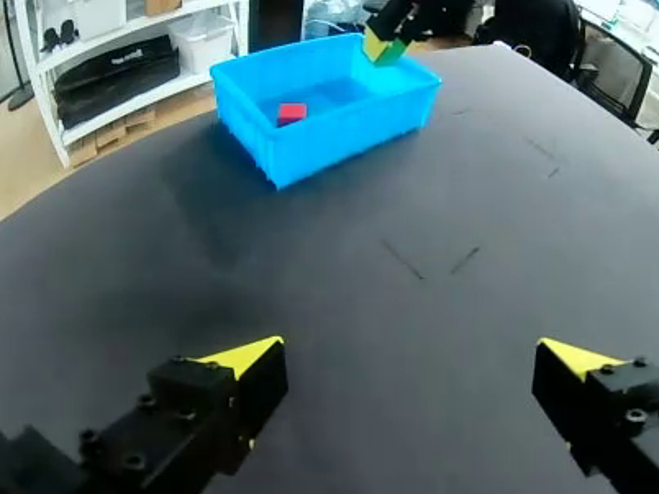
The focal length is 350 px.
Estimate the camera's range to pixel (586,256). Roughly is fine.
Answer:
Estimated at 12 inches.
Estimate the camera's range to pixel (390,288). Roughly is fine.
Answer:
Estimated at 11 inches.
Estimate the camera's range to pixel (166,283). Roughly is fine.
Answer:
Estimated at 11 inches.
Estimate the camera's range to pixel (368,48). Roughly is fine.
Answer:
Estimated at 12 inches.
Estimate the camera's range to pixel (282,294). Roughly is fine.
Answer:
Estimated at 11 inches.
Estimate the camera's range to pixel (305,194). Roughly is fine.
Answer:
Estimated at 13 inches.
